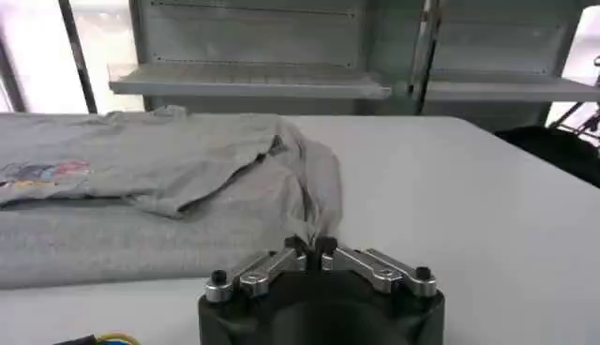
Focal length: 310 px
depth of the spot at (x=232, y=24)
roughly 1.255 metres
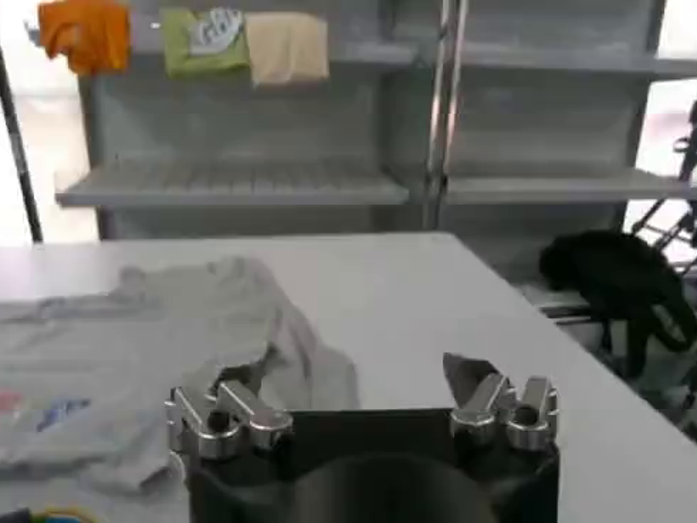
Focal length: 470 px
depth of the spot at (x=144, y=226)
roughly 1.569 metres
